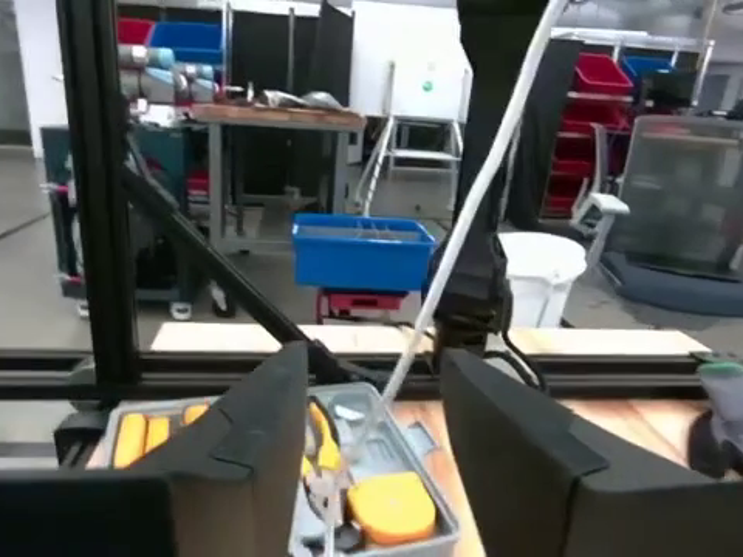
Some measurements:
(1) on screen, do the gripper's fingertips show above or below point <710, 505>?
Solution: above
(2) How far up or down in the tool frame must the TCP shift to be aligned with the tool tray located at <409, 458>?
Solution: 22 cm down
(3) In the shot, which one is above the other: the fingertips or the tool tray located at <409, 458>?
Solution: the fingertips
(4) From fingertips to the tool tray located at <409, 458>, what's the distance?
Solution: 33 cm
